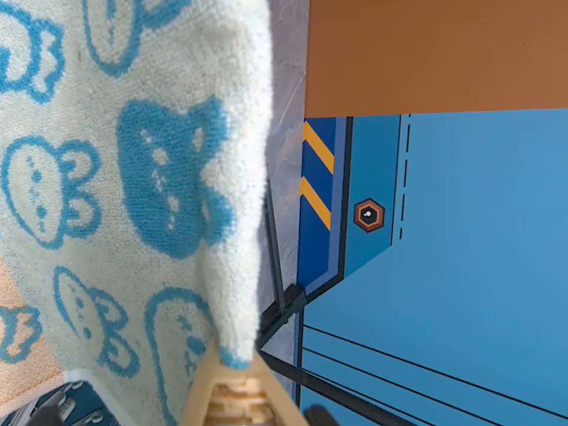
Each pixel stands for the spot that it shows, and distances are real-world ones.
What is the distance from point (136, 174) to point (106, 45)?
0.128 feet

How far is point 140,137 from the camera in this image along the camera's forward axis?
0.116 metres

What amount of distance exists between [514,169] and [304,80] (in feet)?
0.967

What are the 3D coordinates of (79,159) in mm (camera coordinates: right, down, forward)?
(-79, -19, 141)

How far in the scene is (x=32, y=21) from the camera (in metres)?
0.132

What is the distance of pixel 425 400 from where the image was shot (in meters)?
0.641

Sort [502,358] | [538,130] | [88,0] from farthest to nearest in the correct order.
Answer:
[502,358]
[538,130]
[88,0]

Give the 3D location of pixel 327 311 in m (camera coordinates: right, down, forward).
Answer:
(0.062, 0.148, 0.696)

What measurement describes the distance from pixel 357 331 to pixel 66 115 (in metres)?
0.606

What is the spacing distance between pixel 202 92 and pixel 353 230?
0.575 m

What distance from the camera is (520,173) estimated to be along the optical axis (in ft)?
1.799

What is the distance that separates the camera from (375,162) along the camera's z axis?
628 millimetres

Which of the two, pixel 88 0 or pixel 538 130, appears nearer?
pixel 88 0

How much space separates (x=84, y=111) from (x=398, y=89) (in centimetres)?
53.1

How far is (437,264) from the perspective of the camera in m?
0.607

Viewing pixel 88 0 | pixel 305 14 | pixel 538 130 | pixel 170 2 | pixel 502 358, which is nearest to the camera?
pixel 170 2

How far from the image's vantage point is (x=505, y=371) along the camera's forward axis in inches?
23.06

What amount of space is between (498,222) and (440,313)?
13.5 centimetres

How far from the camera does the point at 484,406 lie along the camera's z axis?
0.604 metres

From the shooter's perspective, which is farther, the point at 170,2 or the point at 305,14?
the point at 305,14

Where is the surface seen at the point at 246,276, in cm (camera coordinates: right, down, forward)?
(-1.0, 1.5, 10.1)

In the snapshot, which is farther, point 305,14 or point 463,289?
point 305,14

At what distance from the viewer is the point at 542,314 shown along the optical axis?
1.831ft
